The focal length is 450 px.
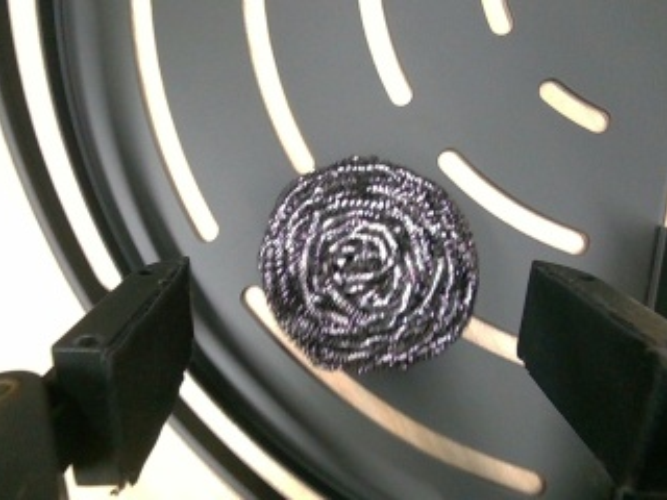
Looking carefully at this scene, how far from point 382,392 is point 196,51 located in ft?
0.444

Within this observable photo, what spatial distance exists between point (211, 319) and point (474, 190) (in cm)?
10.0

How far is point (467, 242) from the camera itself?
12.1cm

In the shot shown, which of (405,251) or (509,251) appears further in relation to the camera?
(509,251)

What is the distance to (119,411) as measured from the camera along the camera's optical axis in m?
0.065

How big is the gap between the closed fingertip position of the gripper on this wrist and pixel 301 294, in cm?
1.4

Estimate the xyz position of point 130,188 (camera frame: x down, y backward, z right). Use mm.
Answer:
(-22, -156, -72)

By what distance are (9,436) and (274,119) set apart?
12.6cm

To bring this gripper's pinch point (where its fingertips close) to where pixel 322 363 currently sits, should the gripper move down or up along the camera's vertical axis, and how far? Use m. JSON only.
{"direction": "down", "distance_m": 0.024}

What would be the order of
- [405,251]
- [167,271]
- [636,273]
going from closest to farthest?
1. [167,271]
2. [405,251]
3. [636,273]

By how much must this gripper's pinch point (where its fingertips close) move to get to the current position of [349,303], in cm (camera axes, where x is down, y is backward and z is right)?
(0.7, -0.4, 0.1)

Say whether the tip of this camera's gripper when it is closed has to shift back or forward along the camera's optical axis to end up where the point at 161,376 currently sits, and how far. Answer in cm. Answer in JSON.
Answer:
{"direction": "back", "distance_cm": 3.2}

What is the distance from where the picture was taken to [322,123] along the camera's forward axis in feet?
0.513

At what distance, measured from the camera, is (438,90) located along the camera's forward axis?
156 mm

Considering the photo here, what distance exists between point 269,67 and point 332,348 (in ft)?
0.327

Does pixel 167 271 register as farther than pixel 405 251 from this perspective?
No

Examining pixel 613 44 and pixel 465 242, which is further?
pixel 613 44

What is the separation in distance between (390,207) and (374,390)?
70 mm

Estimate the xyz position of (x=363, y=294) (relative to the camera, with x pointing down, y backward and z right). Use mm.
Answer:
(11, -116, 8)

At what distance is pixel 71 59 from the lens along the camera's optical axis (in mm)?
156

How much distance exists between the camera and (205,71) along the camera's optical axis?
157 mm

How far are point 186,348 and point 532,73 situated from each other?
0.461 feet

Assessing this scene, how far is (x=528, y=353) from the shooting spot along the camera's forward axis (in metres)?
0.098

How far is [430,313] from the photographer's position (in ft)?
0.388

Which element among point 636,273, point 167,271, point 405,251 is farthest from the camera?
point 636,273

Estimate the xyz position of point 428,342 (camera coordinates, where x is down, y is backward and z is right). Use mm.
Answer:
(24, -119, 25)

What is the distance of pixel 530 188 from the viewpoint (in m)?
0.155
